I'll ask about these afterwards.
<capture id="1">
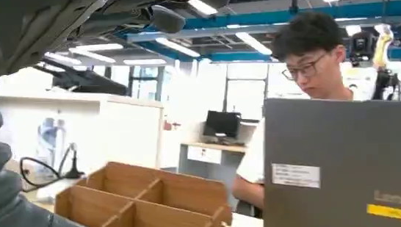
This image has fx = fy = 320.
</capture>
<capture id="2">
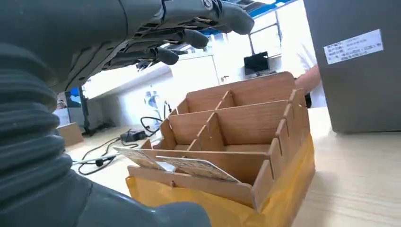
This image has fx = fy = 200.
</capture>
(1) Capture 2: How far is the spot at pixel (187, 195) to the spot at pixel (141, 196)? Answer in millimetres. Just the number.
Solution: 106
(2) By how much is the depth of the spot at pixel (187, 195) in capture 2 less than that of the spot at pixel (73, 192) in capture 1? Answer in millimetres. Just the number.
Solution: 210
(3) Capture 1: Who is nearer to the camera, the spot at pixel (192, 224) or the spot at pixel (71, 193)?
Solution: spot at pixel (192, 224)
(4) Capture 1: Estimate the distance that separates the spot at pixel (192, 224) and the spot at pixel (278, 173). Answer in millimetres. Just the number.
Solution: 157
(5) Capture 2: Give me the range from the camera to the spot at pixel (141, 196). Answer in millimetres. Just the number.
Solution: 280
